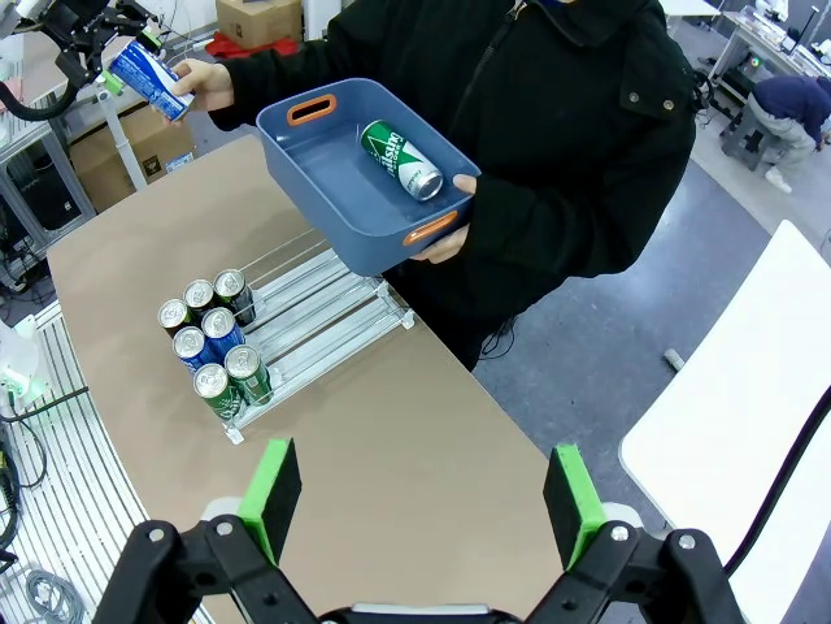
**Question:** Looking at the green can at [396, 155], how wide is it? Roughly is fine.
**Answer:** roughly 0.05 m

